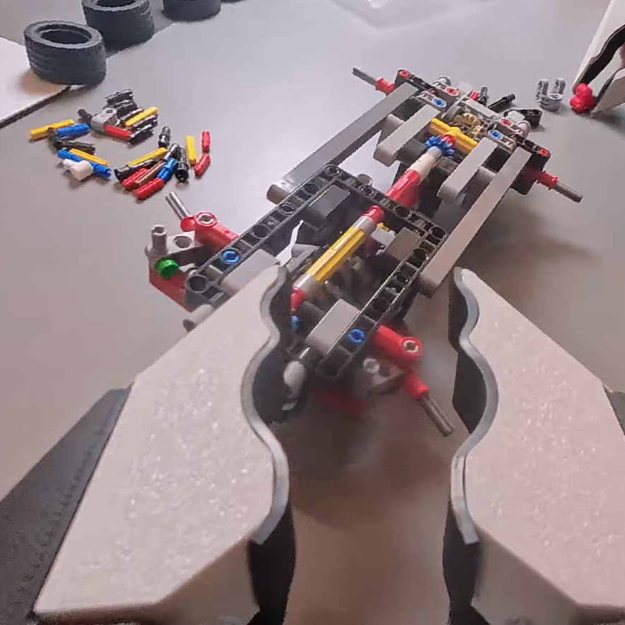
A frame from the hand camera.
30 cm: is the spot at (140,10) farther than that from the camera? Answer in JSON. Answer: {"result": true}
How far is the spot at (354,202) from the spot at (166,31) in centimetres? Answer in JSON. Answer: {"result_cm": 30.4}
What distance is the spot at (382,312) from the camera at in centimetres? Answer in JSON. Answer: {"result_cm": 17.6}
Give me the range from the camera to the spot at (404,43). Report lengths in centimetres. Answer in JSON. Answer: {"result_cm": 43.0}
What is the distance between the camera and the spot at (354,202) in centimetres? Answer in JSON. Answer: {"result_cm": 20.6}
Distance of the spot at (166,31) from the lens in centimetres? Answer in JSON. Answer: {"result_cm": 43.4}
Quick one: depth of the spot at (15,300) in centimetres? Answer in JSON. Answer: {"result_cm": 26.0}
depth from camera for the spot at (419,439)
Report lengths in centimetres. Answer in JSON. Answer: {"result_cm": 21.0}
